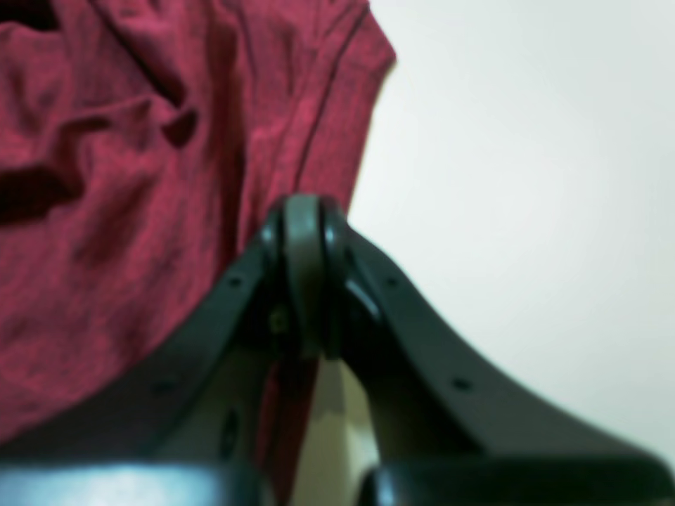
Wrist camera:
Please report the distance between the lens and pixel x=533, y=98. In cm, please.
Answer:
About 13.7 centimetres.
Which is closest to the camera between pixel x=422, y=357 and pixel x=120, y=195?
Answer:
Pixel x=422, y=357 sits closer.
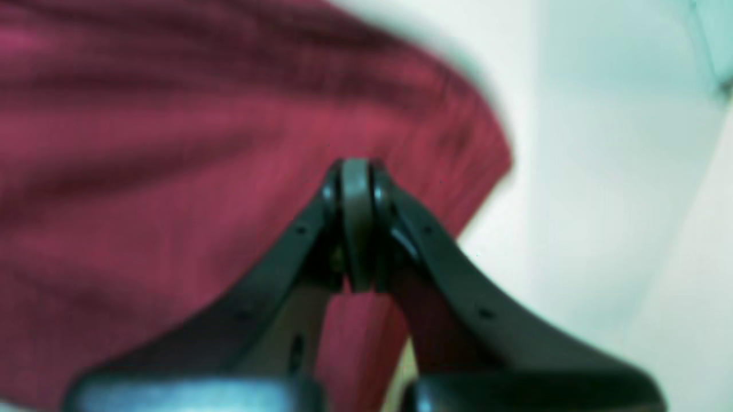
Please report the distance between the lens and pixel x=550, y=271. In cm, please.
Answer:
About 17.8 centimetres.
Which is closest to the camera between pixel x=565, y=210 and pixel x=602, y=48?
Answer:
Pixel x=565, y=210 sits closer.
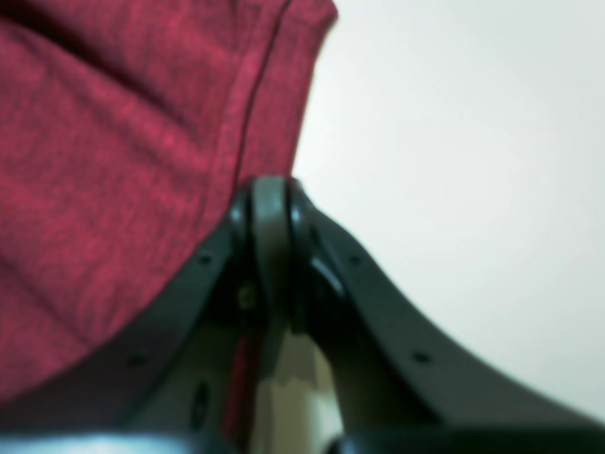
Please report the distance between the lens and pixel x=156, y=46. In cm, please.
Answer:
About 14.9 centimetres.
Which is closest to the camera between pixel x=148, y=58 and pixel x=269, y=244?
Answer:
Pixel x=269, y=244 sits closer.
